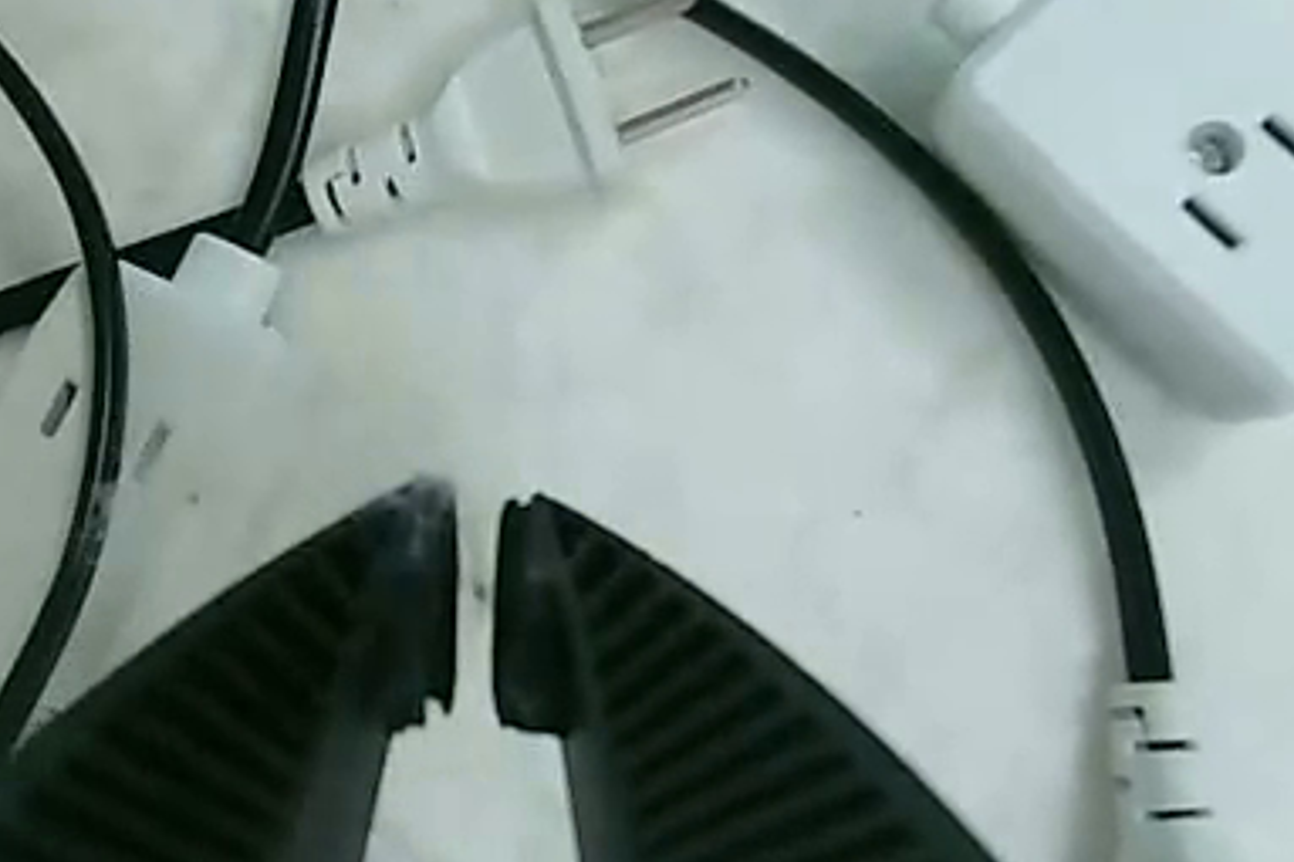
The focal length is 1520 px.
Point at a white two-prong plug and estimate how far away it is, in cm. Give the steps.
Pixel: (521, 126)
Endpoints: (477, 55), (567, 190)
Span in the image = √((567 − 477)² + (190 − 55)²) = 162 px
True span ≈ 1.9 cm
Distance = focal length × true span ÷ span in the image = 1520 × 1.9 ÷ 162 = 17.8 cm
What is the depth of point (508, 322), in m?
0.181
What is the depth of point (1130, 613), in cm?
16.5
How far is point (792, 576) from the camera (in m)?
0.173
